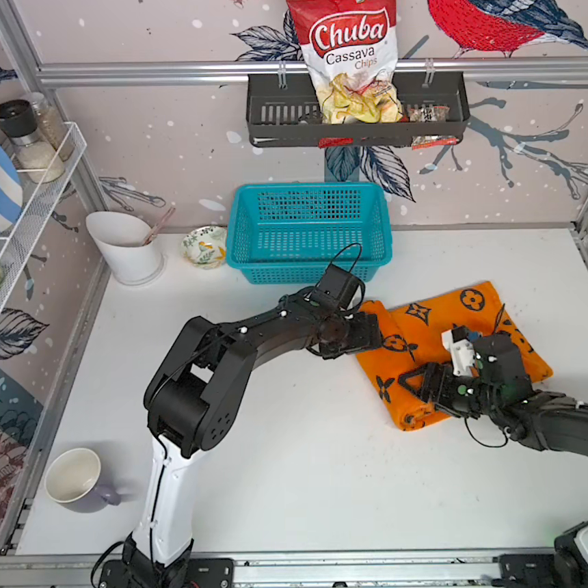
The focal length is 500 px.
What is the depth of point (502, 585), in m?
0.75
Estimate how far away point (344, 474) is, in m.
0.87
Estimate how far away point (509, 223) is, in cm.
128.1
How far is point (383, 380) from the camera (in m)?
0.90
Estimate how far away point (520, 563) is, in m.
0.77
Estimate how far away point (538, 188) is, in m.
1.22
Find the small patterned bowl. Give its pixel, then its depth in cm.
(206, 247), 117.9 cm
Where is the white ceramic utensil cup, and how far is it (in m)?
(127, 242), 1.108 m
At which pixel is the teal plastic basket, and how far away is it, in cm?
(277, 233), 123.5 cm
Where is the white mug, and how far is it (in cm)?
(72, 472), 77.9 cm
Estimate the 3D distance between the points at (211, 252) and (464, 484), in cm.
73.0
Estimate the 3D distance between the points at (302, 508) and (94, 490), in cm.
32.8
